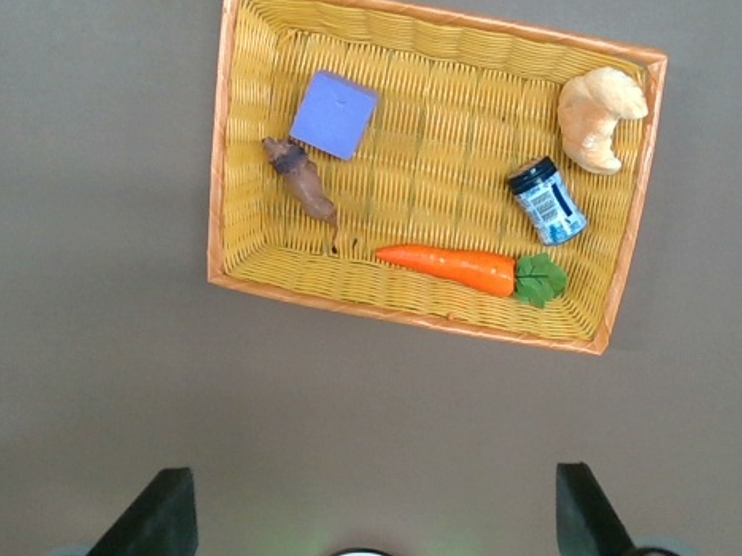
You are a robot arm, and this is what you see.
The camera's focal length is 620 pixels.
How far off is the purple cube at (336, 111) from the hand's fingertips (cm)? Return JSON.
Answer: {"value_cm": 43.0}
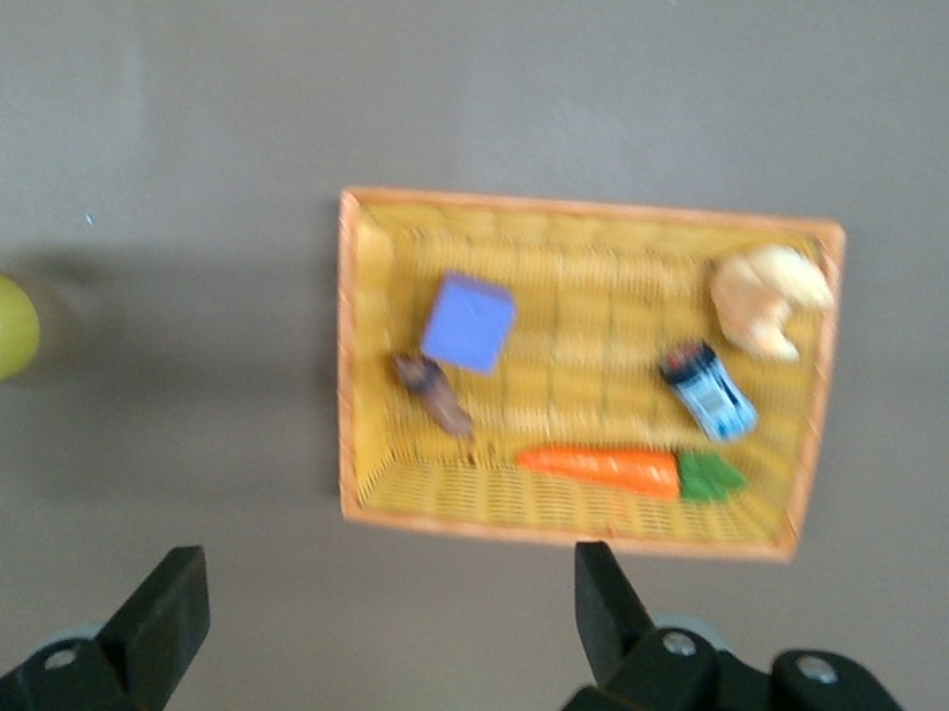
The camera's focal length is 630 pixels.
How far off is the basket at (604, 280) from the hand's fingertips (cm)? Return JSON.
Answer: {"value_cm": 42.7}
